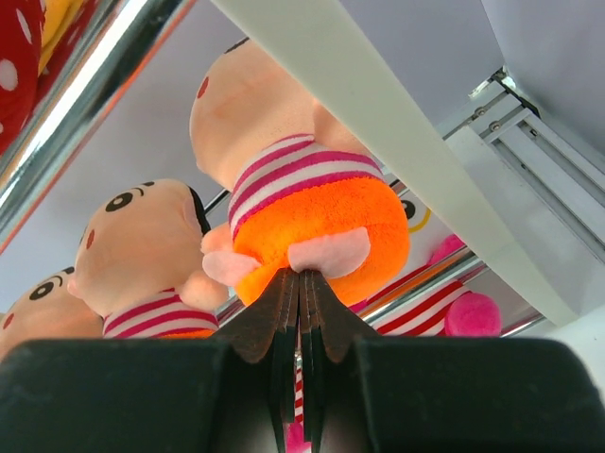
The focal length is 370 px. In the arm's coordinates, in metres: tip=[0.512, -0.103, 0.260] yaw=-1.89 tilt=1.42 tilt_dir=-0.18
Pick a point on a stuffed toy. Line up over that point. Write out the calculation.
Stuffed toy: at (314, 207)
Going straight down, the gripper lands at: (293, 272)
Error right in the picture: about 0.018 m
Error up in the picture: about 0.019 m
Picture right, in the arm's axes = (cos(yaw), sin(yaw)) = (cos(-1.89), sin(-1.89)) = (-0.314, -0.949)
Picture up, in the arm's axes = (-sin(yaw), cos(yaw)) = (0.949, -0.314)
Move = error right * picture right + error up * picture up = 0.018 * (-0.314, -0.949) + 0.019 * (0.949, -0.314) = (0.012, -0.023) m
New position = tip + move = (0.512, -0.103) + (0.012, -0.023) = (0.524, -0.126) m
Length of the move = sqrt(0.012^2 + (-0.023)^2) = 0.026 m
Lined up before moving (within 0.02 m)? 0.026 >= 0.02, so no
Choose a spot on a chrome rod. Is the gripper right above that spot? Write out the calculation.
Chrome rod: at (127, 30)
Going straight down, the gripper lands at: (293, 272)
Error right in the picture: about 0.040 m, after correcting for the viewing angle (in raw pixels, the point is left of the landing spot)
Error up in the picture: about 0.011 m
Picture right, in the arm's axes = (cos(yaw), sin(yaw)) = (cos(-1.89), sin(-1.89)) = (-0.314, -0.949)
Picture up, in the arm's axes = (-sin(yaw), cos(yaw)) = (0.949, -0.314)
Move = error right * picture right + error up * picture up = 0.040 * (-0.314, -0.949) + 0.011 * (0.949, -0.314) = (-0.002, -0.041) m
New position = tip + move = (0.512, -0.103) + (-0.002, -0.041) = (0.510, -0.144) m
Length of the move = sqrt((-0.002)^2 + (-0.041)^2) = 0.041 m
Lined up (within 0.02 m)? 0.041 >= 0.02, so no
